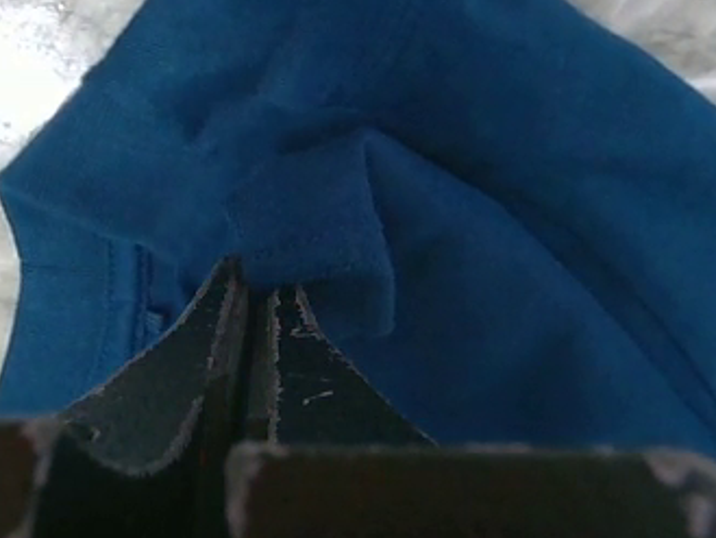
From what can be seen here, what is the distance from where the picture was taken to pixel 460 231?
170 millimetres

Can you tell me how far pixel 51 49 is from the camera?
5.98 inches

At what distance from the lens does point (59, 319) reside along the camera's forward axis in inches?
6.94

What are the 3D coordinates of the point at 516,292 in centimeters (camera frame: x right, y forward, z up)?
(3.2, 17.7, -0.4)

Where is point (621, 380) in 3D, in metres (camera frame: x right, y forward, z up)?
(0.056, 0.191, -0.023)

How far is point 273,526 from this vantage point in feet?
0.106

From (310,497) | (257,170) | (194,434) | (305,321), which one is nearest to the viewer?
(310,497)

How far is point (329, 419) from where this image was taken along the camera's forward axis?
0.272 ft

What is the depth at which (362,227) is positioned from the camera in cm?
15.2

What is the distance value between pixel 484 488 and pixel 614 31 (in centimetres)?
14.7

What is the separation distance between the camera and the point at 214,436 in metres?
0.080

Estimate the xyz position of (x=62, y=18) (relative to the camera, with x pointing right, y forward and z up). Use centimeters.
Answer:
(-5.5, 15.0, 4.6)

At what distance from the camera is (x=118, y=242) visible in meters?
0.168

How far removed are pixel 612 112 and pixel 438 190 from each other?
0.121 feet

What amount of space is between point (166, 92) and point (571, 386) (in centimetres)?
10.5

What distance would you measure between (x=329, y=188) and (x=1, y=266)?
0.235 feet

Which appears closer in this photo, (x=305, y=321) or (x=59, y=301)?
(x=305, y=321)

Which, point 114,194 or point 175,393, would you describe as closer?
point 175,393

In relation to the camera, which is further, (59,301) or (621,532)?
(59,301)

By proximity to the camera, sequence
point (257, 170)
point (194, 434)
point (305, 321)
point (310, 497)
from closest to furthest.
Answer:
point (310, 497)
point (194, 434)
point (305, 321)
point (257, 170)

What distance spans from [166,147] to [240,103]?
0.65 inches

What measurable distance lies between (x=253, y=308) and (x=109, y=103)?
58mm

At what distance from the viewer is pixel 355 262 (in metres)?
0.149
